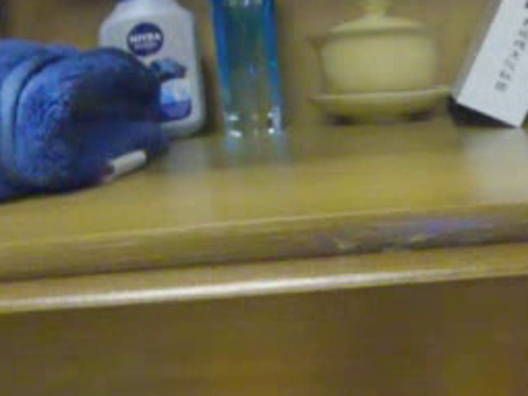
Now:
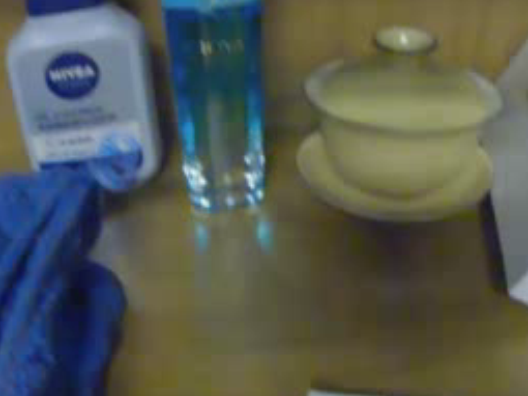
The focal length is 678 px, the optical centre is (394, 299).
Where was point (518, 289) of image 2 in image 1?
[463, 97]
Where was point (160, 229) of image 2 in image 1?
[201, 147]
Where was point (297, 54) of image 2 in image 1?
[307, 55]
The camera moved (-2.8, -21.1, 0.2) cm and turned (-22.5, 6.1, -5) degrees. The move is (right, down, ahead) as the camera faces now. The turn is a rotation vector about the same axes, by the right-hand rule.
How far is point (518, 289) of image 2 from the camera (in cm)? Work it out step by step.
Same point in image 1: (463, 97)
Lens distortion: too large to triangulate
Depth ≈ 24.1 cm
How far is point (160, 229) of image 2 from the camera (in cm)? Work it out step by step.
Same point in image 1: (201, 147)
Lens distortion: too large to triangulate
Depth ≈ 28.6 cm
